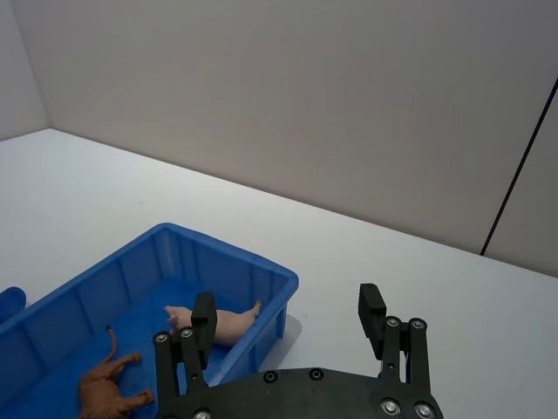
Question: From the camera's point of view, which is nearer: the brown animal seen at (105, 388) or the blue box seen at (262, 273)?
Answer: brown animal

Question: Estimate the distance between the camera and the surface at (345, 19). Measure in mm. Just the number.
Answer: 426

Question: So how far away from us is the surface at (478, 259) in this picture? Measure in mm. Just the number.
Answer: 463

